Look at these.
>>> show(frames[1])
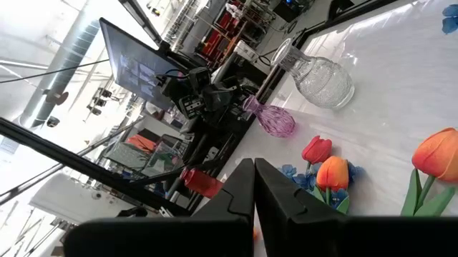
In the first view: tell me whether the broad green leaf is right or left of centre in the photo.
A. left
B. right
B.
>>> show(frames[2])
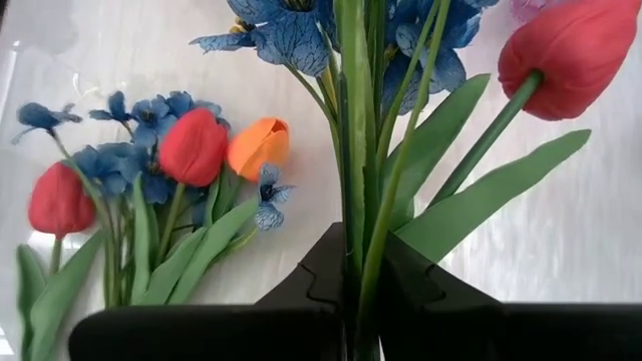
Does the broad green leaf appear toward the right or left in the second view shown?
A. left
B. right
A.
